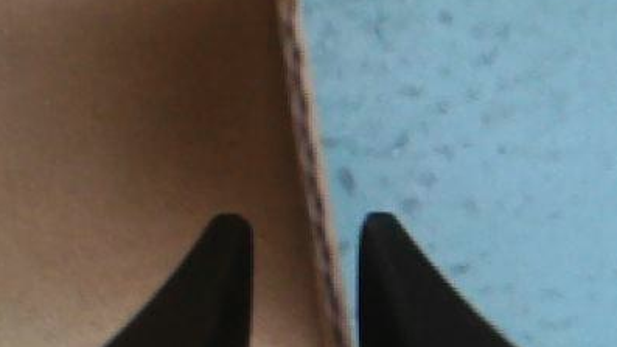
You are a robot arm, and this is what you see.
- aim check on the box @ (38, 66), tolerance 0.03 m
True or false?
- false
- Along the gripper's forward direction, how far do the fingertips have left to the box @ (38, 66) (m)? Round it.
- 0.03 m
